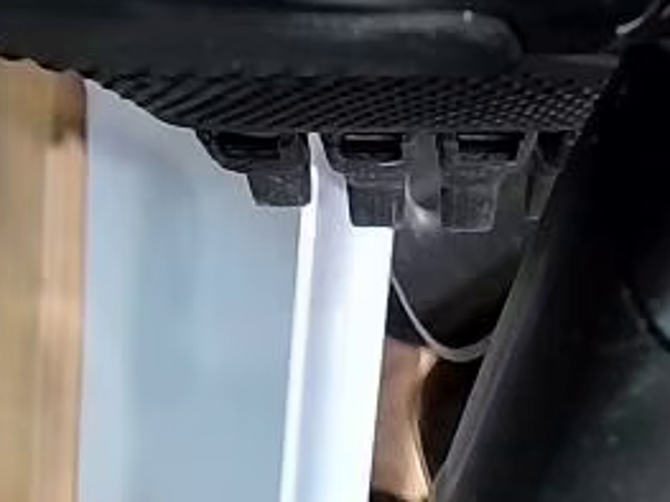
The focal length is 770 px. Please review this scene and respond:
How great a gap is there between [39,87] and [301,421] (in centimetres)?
34.8

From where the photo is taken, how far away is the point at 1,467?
1.924 ft

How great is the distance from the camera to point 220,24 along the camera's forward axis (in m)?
0.062

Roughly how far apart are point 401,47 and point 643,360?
0.108 feet

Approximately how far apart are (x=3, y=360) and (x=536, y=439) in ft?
1.884

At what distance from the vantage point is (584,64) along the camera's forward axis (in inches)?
2.60

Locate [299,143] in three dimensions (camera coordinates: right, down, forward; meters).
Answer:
(-0.006, -0.018, 0.132)

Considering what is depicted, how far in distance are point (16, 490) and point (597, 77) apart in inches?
22.64

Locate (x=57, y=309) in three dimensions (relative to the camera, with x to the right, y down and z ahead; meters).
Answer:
(-0.176, 0.038, 0.524)

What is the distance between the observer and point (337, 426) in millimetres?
275

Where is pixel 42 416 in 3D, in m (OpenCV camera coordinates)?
(-0.189, 0.109, 0.533)

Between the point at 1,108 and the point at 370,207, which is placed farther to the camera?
the point at 1,108

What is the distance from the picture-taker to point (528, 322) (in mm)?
75

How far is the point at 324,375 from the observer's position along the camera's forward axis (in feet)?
0.898

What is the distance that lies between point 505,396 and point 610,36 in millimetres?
38

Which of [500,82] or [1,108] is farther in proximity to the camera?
[1,108]

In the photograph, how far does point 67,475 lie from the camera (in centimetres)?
53.2

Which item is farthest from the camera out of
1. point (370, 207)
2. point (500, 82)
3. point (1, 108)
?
point (1, 108)

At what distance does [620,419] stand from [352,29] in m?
0.040

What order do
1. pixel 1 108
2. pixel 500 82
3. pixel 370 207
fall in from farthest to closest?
1. pixel 1 108
2. pixel 370 207
3. pixel 500 82

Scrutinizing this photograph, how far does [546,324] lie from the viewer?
2.83 inches

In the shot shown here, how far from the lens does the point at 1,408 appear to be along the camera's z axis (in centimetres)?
58.6
